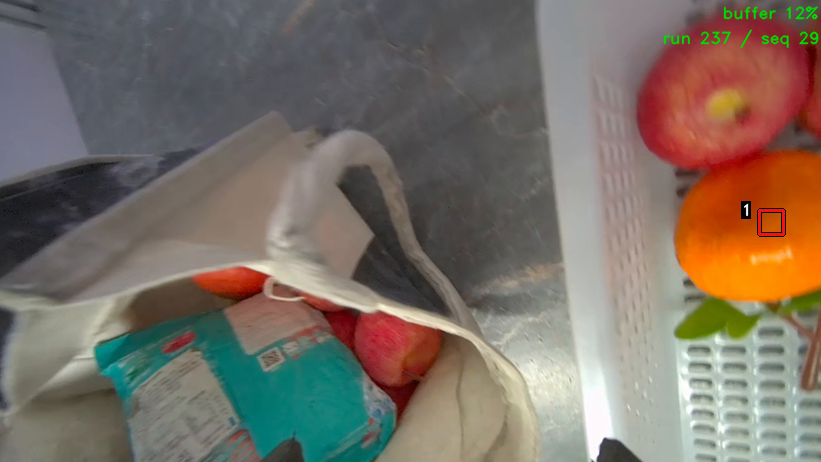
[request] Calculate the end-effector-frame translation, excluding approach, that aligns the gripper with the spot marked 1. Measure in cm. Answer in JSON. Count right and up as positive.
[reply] {"right_cm": 12.3, "up_cm": 4.5}
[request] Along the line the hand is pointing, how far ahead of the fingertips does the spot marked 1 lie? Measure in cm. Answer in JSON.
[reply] {"estimate_cm": 5.7}
